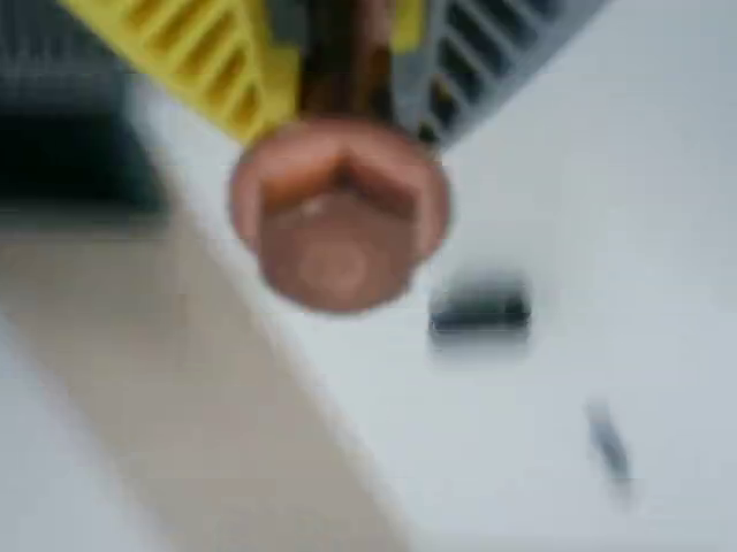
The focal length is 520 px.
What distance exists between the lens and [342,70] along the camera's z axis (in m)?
0.082

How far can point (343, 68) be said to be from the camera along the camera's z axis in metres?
0.082

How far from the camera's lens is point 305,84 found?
82mm

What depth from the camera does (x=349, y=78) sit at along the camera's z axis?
0.268 ft

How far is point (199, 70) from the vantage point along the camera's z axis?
0.079 meters

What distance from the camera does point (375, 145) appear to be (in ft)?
0.190

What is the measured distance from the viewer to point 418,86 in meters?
0.080

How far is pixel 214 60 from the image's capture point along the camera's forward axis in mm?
78

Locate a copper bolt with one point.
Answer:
[340, 220]
